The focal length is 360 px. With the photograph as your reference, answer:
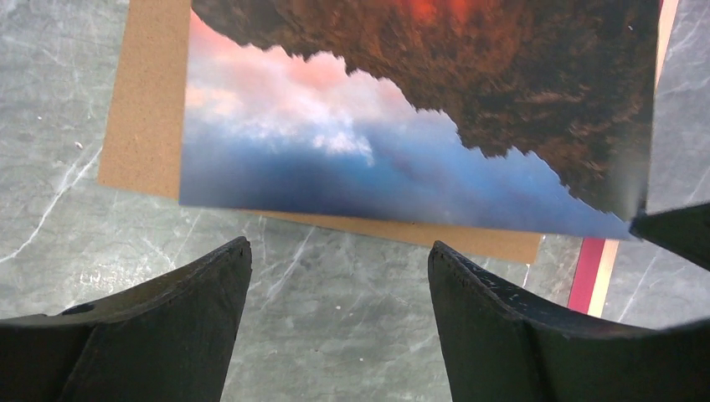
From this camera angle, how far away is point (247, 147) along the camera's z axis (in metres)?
0.220

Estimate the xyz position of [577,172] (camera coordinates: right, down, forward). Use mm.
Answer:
(154, -22, 247)

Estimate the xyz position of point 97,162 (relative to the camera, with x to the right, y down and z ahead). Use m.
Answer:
(-0.145, -0.023, 0.202)

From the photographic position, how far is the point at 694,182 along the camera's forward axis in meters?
0.328

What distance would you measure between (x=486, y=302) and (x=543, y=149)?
0.203 meters

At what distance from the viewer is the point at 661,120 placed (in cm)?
30.9

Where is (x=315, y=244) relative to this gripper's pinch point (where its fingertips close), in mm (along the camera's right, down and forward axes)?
(-20, 10, 91)

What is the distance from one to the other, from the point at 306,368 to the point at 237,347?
0.050 metres

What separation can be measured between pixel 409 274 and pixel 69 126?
22.7 centimetres

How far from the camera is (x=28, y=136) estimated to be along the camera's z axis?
19.2cm

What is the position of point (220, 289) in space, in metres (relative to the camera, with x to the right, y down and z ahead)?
(-0.042, 0.027, 0.113)

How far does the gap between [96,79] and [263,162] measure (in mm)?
100

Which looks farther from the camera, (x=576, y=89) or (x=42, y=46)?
(x=576, y=89)

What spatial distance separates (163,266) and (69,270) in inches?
1.95

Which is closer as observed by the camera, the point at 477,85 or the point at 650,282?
the point at 477,85

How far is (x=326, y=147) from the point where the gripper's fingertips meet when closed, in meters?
0.098

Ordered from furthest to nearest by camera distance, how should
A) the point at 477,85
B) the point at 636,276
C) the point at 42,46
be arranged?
the point at 636,276
the point at 477,85
the point at 42,46

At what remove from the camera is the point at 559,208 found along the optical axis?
24.9 centimetres

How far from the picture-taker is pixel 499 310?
0.078 m

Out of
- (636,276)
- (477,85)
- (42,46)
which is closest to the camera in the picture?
(42,46)

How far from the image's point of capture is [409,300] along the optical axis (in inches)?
10.39

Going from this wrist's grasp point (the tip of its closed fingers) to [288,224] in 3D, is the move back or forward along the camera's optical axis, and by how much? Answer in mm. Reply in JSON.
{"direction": "forward", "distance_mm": 85}

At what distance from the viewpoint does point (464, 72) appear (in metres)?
0.245

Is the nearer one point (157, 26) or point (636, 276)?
point (157, 26)

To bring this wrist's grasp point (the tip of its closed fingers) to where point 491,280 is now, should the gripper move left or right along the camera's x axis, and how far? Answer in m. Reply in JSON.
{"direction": "right", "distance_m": 0.044}

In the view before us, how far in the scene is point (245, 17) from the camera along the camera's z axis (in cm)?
21.0

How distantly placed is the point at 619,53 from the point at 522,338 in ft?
0.912
